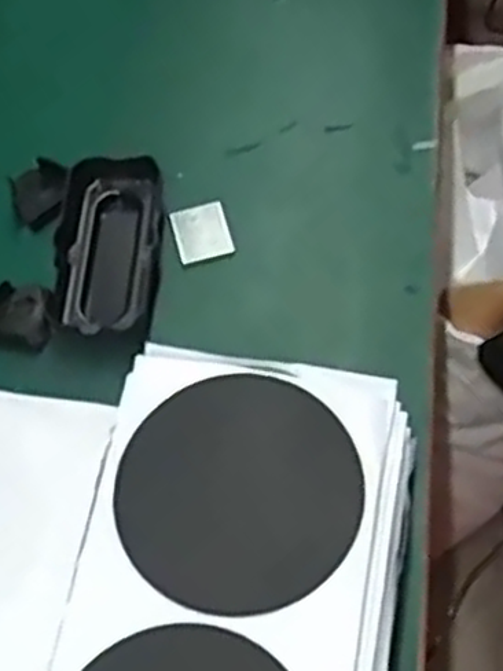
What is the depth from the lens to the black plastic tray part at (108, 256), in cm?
49.8
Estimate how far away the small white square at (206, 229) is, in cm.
51.8
